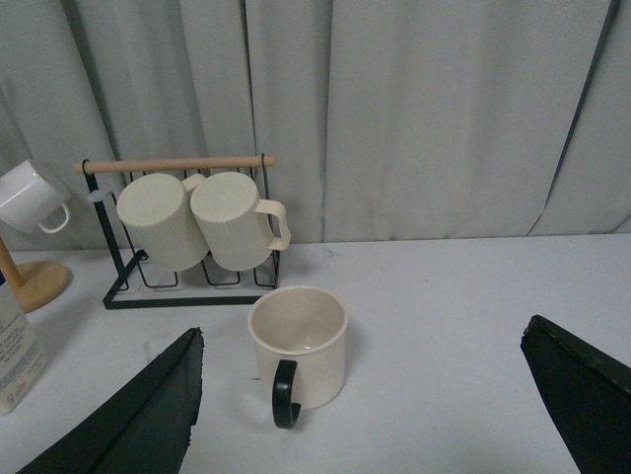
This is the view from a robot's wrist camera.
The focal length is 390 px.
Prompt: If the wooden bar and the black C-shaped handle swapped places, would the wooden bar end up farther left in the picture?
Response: No

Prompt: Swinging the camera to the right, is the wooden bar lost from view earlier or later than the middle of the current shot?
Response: Earlier

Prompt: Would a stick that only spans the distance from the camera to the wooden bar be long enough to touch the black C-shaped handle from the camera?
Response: Yes

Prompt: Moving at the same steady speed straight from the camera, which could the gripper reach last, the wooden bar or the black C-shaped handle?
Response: The wooden bar

